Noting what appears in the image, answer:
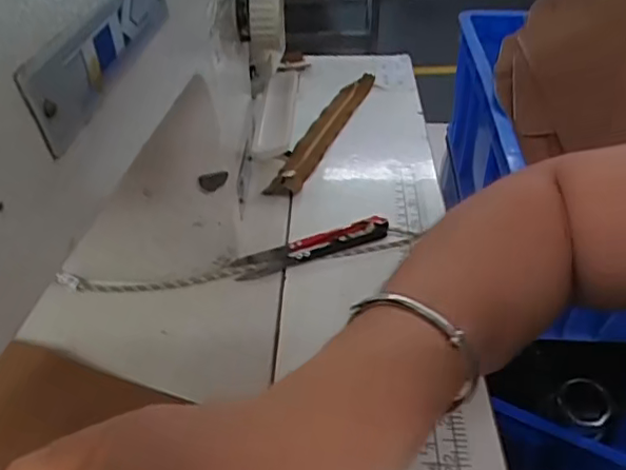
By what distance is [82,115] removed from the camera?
16.6cm

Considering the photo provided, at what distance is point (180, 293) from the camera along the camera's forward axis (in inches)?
14.29

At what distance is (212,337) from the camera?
1.120 feet

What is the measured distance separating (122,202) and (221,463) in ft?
0.588

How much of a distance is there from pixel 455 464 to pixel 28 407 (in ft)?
0.692

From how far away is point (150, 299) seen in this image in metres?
0.360

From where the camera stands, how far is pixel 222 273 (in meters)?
0.376

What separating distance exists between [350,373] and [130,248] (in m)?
0.170

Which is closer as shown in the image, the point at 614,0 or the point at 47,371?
the point at 47,371

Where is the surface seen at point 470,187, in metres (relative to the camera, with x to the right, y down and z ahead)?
(0.251, -0.076, 0.946)

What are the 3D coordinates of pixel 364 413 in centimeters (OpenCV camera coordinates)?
(2.0, 7.1, 23.6)

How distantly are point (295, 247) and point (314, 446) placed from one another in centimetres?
18.2

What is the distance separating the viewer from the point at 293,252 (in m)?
0.387

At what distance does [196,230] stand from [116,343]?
7.8 centimetres

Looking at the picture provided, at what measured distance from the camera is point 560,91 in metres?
0.635

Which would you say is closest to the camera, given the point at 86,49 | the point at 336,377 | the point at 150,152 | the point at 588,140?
the point at 86,49

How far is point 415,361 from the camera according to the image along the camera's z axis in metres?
0.245

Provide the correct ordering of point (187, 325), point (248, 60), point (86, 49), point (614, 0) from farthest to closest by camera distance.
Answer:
point (614, 0) → point (248, 60) → point (187, 325) → point (86, 49)

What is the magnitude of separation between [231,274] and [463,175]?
617mm

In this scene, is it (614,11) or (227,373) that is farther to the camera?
(614,11)

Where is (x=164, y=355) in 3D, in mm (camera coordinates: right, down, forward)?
(-82, 67, 330)

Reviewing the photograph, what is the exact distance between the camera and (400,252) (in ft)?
1.275

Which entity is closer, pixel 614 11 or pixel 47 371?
pixel 47 371
